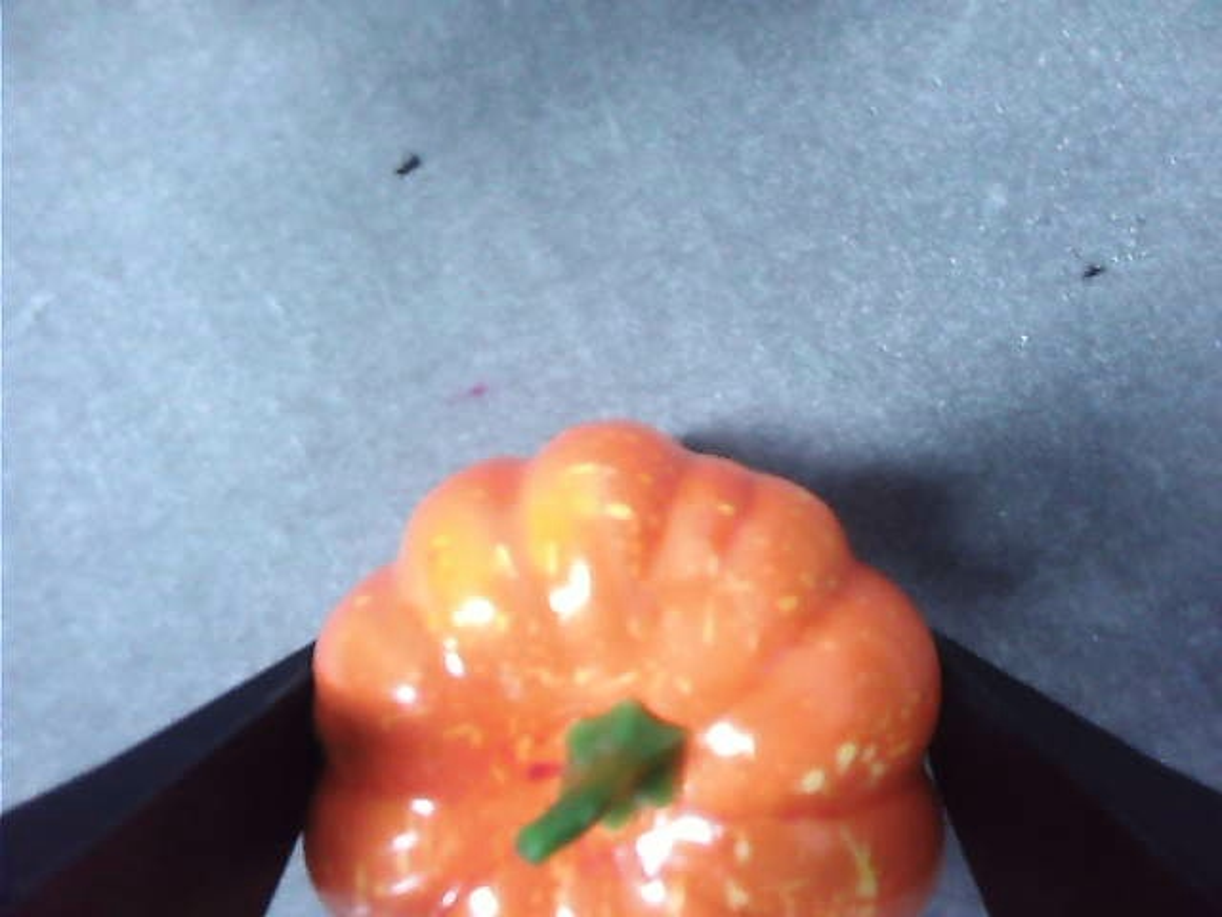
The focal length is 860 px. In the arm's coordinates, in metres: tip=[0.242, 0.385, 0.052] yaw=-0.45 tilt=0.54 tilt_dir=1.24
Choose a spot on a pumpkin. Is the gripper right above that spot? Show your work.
Pumpkin: pixel (631, 554)
Going straight down, the gripper lands at: (633, 662)
Offset right in the picture: about 0.001 m
Offset up in the picture: about 0.014 m
Picture right, in the arm's axes = (cos(yaw), sin(yaw)) = (cos(-0.45), sin(-0.45)) = (0.900, -0.435)
Picture up, in the arm's axes = (-sin(yaw), cos(yaw)) = (0.435, 0.900)
Move = offset right * picture right + offset up * picture up = 0.001 * (0.900, -0.435) + 0.014 * (0.435, 0.900) = (0.007, 0.012) m
Goal = tip + move = (0.242, 0.385) + (0.007, 0.012) = (0.249, 0.397) m
Distance to move = sqrt(0.007^2 + 0.012^2) = 0.014 m
Lined up (within 0.02 m)? 0.014 < 0.02, so yes
